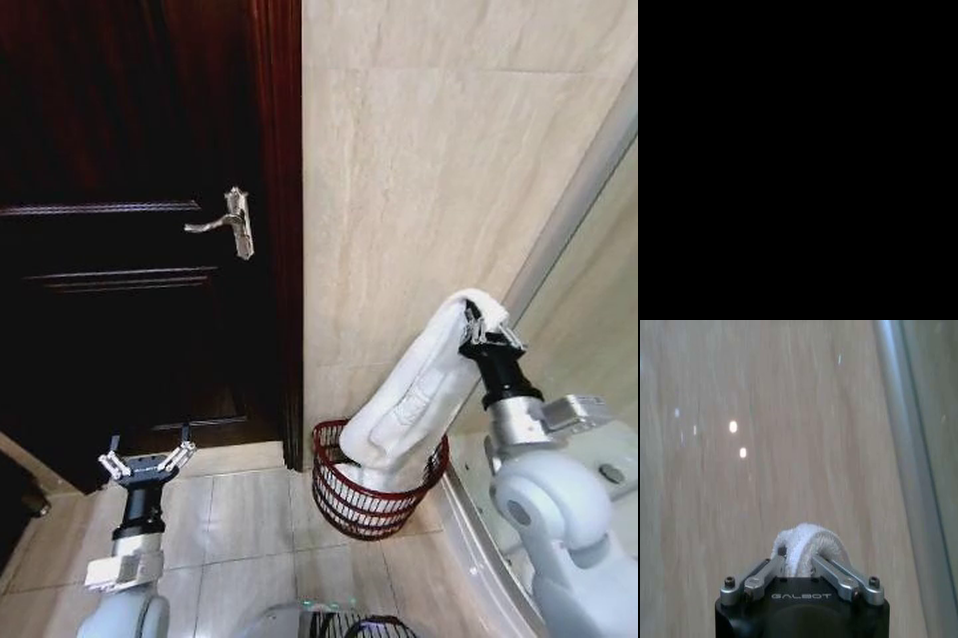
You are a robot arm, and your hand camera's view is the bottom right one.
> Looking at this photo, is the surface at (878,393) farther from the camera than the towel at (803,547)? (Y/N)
Y
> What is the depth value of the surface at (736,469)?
352 mm
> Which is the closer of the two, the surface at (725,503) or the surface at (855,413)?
the surface at (725,503)
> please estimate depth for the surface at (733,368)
380 mm
